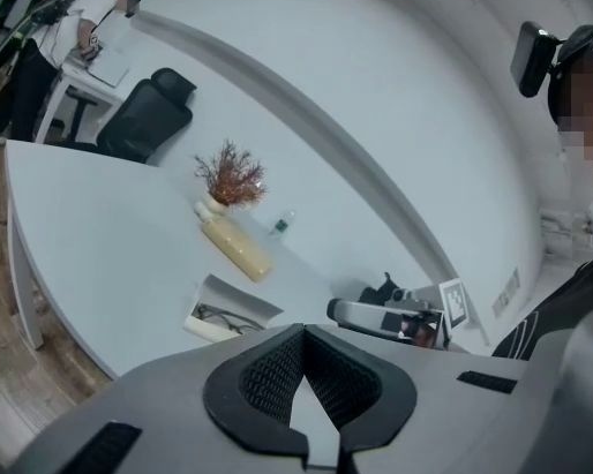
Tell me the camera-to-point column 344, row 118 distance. approximately 83.3 centimeters
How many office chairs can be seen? One
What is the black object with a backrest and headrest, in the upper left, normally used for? Sitting on
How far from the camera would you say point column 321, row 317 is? approximately 58.8 centimeters
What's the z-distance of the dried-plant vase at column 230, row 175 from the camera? approximately 48.5 centimeters
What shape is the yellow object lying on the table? Long and cylindrical, like a bottle
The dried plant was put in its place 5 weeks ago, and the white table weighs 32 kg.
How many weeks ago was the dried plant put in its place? The dried plant was put in its place 5 weeks ago.
